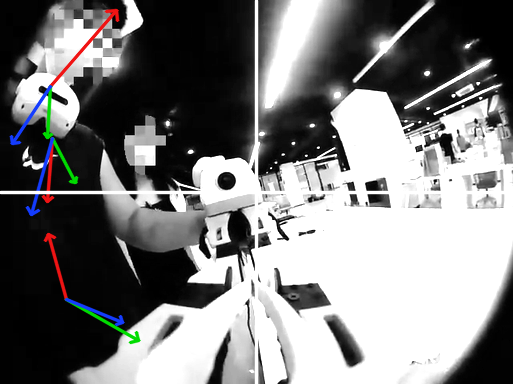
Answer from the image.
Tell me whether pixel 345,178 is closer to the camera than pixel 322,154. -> yes
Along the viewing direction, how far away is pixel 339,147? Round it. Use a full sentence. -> Pixel 339,147 has a depth from the camera of 3.5m.
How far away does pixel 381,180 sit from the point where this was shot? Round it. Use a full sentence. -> The distance between the lens and pixel 381,180 is 2.2m.
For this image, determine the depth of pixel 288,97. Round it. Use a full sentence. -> Seen from the camera, pixel 288,97 lies at a depth of 2.7m.
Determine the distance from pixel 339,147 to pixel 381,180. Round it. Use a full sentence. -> Measured point to point, pixel 339,147 and pixel 381,180 are 1.5m apart.
